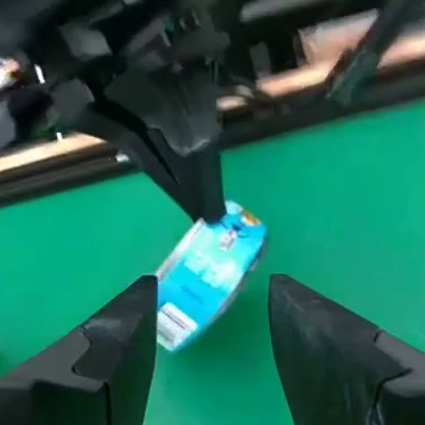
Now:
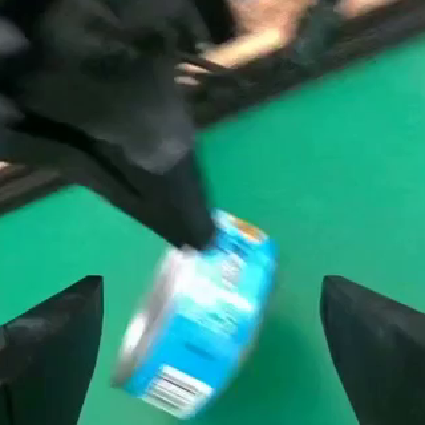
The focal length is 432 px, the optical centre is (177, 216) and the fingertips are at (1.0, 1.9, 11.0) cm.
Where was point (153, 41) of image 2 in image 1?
[198, 59]
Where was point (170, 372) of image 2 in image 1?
[169, 307]
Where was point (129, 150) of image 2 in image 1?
[168, 138]
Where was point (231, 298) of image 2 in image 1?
[223, 260]
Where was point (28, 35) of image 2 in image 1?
[112, 46]
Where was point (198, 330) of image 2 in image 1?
[195, 278]
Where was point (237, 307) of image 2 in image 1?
[226, 268]
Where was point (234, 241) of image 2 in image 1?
[235, 221]
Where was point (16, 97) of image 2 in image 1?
[94, 87]
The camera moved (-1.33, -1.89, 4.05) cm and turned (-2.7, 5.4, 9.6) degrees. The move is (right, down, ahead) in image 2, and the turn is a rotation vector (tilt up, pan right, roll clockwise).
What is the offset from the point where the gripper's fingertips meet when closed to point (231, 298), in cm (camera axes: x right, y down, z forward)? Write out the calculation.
In image 1: (223, 260)
Lens distortion: small
With the camera's turn undone = (223, 260) rotated by (2.7, -5.4, -9.6) degrees = (187, 235)
Parallax in y = 235 - 298 = -63 px
Pixels from centre = 235 - 216 = 19 px
Depth = (focal length · move down - pixels from centre · move ahead) / parallax = (432 · (-1.89) - 19 · 4.05) / (-63) = (-816.48 - 76.95) / (-63) = -893.43 / (-63) = 14.2 cm
Right of the camera = (x - centre x) · depth / focal length = (231 - 177) · 14.2 / 432 = 1.8 cm
Down from the camera = (y - centre y) · depth / focal length = (298 - 216) · 14.2 / 432 = 2.7 cm
From the fingertips = (right, down, depth) - fingertips = (1.8, 2.7, 14.2) - (1.0, 1.9, 11.0) = (0.8, 0.8, 3.2) cm
Would the fingertips close on that exact spot? no
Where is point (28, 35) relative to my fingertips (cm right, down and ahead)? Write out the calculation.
In image 1: (112, 46)
Lens distortion: small
With the camera's turn undone = (112, 46) rotated by (2.7, -5.4, -9.6) degrees = (37, 35)
Parallax in x = 37 - 28 = 9 px, too small to triangulate
Depth ≈ 11.0 cm
Right of the camera = (x - centre x) · depth / focal length = (28 - 177) · 11.0 / 432 = -3.8 cm
Down from the camera = (y - centre y) · depth / focal length = (35 - 216) · 11.0 / 432 = -4.6 cm
From the fingertips = (right, down, depth) - fingertips = (-3.8, -4.6, 11.0) - (1.0, 1.9, 11.0) = (-4.8, -6.5, 0.0) cm
Would the fingertips close on that exact spot? no
